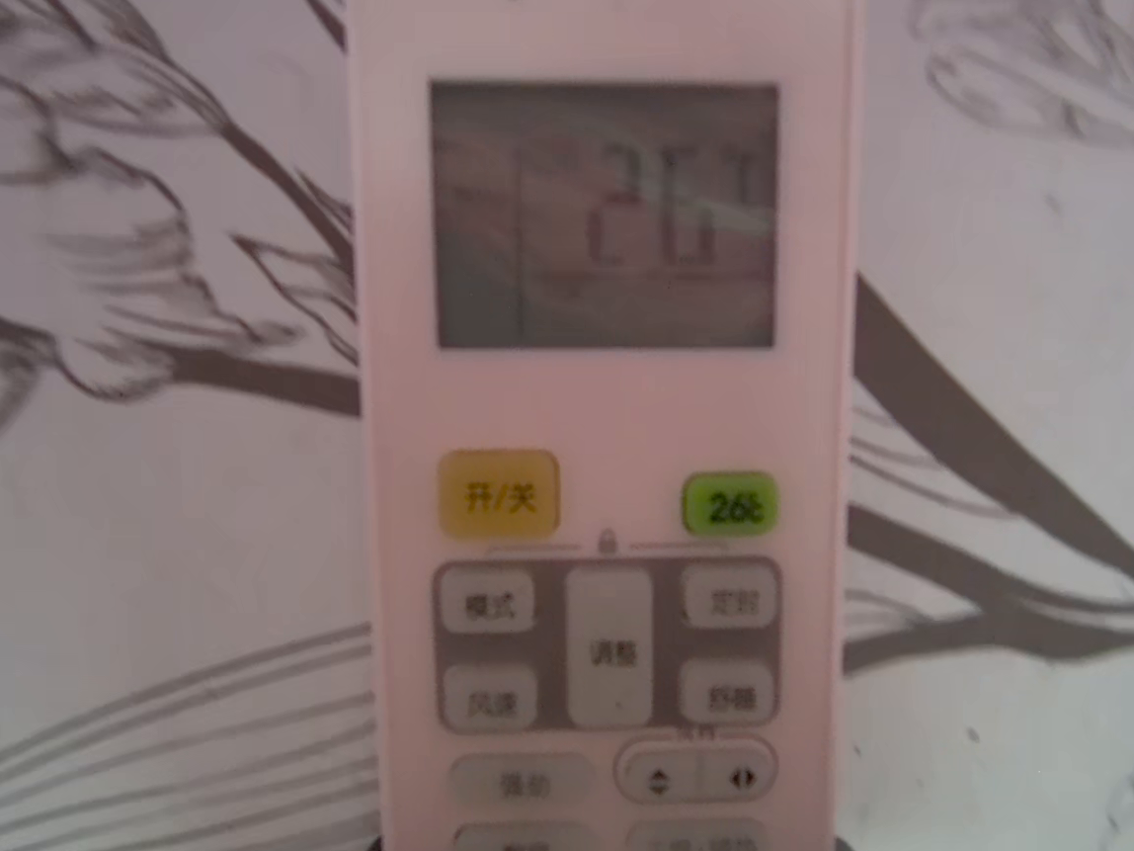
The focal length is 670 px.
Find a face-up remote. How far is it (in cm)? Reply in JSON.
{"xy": [604, 79], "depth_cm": 7.1}
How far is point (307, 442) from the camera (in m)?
0.089
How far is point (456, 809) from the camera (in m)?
0.078
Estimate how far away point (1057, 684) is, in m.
0.101
